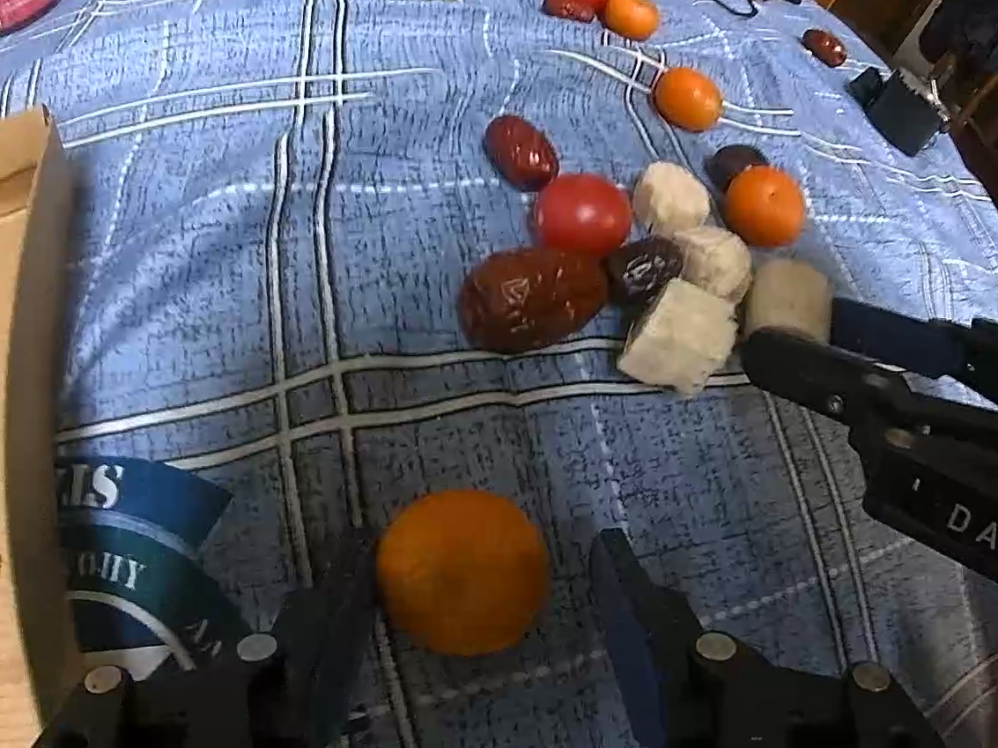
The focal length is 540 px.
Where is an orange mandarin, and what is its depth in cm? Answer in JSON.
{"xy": [462, 569], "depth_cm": 10.3}
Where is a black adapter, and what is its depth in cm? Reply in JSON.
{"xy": [898, 101], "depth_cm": 27.5}
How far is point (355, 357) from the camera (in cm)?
14.3
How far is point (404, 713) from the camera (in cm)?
11.0
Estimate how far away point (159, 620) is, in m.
0.106
